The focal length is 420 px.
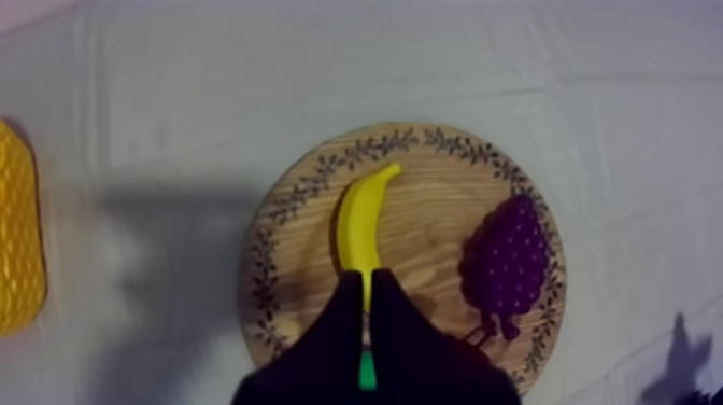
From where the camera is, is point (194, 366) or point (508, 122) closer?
point (194, 366)

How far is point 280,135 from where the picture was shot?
0.390 m

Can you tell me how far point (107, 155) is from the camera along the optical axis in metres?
0.355

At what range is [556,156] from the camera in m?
0.443

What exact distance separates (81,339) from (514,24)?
2.001ft

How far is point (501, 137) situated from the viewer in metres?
0.434

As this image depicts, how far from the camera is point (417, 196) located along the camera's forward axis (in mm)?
402

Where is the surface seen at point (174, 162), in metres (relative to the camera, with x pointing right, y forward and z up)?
(-0.177, 0.368, 0.042)

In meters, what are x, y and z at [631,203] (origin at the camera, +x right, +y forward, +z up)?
(0.345, 0.450, 0.004)

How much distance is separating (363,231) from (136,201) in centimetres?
21.7

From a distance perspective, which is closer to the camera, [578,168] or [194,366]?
[194,366]

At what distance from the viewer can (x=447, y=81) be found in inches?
17.06

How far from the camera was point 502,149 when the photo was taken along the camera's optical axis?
431mm

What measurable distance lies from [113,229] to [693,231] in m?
0.735

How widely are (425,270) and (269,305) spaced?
15.0 centimetres

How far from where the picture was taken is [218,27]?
0.393m

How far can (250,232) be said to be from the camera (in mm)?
361

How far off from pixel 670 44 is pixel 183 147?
759 mm

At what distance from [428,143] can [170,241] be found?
265 millimetres

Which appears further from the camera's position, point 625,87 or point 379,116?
point 625,87

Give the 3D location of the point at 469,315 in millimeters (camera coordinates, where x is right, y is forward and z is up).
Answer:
(108, 393, -108)
